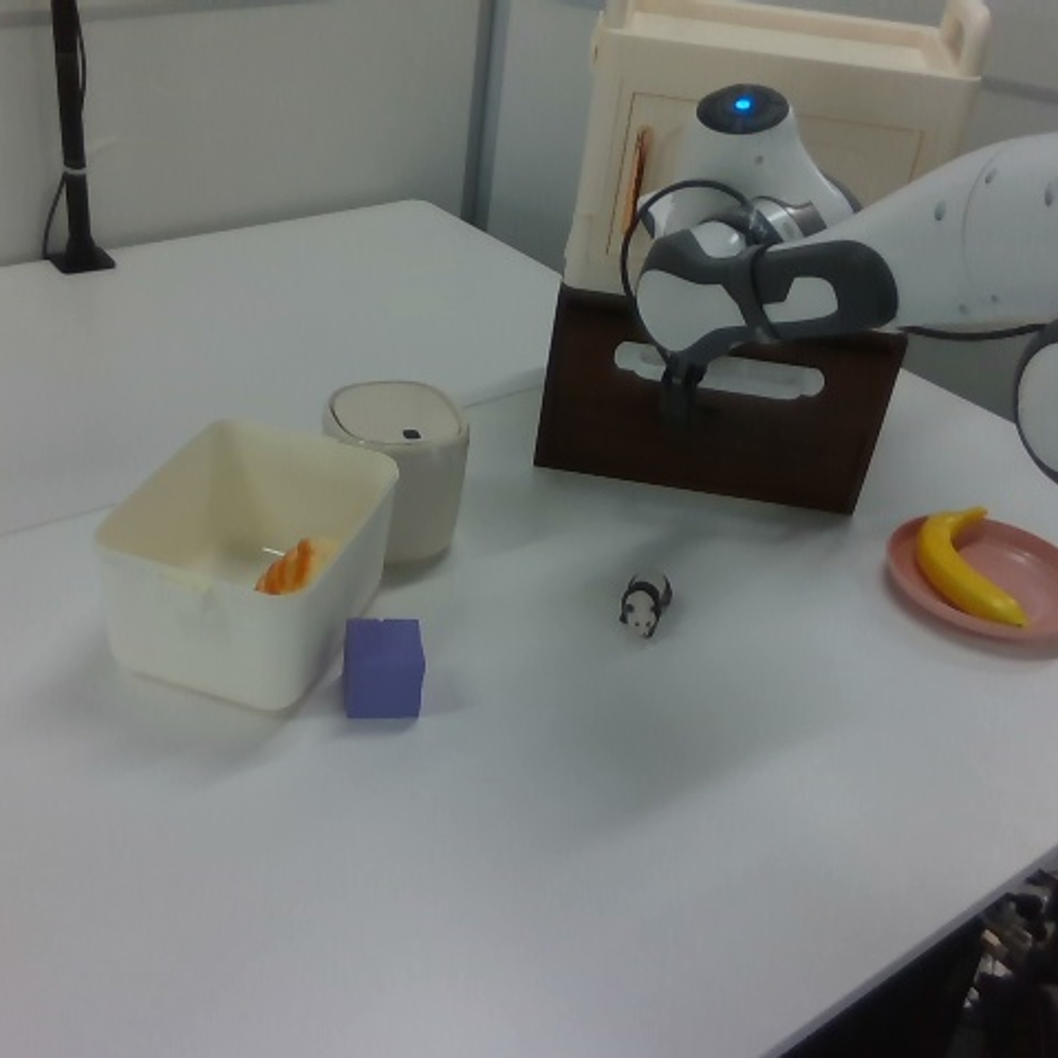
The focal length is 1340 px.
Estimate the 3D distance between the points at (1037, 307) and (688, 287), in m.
0.266
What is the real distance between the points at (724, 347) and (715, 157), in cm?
14.9
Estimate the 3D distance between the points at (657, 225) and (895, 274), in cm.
35.5
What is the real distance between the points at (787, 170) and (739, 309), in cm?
14.1
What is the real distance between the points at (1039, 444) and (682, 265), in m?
0.351
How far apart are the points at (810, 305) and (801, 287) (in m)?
0.013
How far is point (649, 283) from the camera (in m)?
0.999
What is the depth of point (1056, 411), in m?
0.660
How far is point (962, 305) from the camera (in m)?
0.810
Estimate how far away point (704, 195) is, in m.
1.044
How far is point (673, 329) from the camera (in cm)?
99.5
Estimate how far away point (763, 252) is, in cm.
90.6
